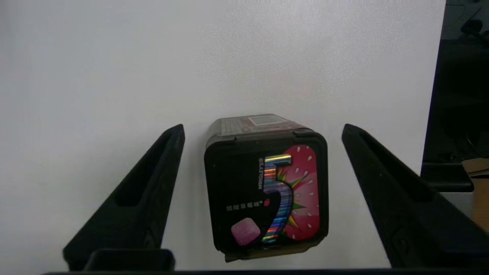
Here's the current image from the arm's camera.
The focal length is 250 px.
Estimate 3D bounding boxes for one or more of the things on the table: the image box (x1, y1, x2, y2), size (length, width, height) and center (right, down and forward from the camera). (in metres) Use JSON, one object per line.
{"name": "black gum box", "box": [204, 114, 329, 262], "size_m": [0.044, 0.040, 0.079], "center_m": [0.005, 0.013, 0.121]}

